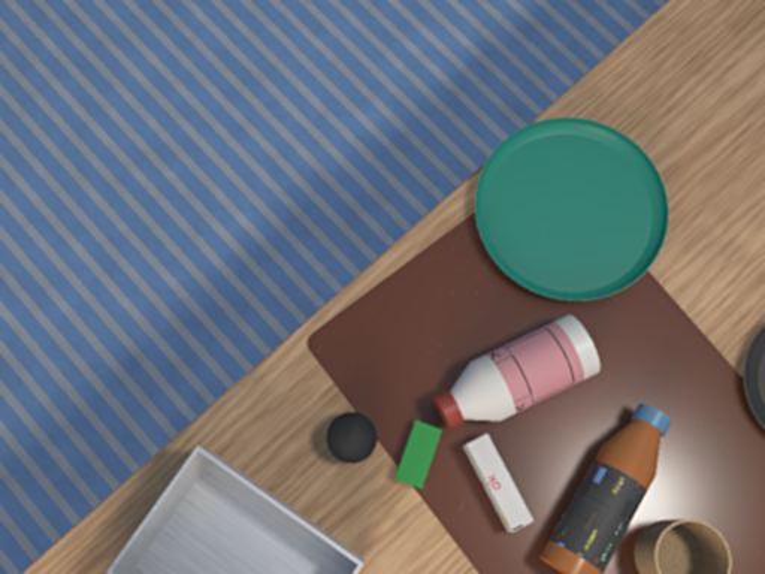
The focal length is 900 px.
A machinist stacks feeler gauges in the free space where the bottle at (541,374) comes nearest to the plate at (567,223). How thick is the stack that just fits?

1.7 cm

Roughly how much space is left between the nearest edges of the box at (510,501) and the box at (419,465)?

2.2 cm

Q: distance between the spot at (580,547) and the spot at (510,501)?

6.5 cm

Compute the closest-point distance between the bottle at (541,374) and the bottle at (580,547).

4.2 cm

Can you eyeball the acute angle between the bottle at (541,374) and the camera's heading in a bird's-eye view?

64 degrees

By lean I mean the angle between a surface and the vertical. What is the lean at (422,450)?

90 degrees

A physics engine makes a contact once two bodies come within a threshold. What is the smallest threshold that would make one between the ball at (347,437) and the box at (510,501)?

7.3 cm

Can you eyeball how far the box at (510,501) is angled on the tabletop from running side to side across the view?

63 degrees

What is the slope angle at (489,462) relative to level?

0 degrees

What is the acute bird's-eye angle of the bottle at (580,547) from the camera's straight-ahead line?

32 degrees

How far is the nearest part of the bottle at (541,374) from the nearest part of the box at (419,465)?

0.5 cm

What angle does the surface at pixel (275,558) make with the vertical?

90 degrees

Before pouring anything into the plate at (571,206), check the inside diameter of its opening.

17.1 cm

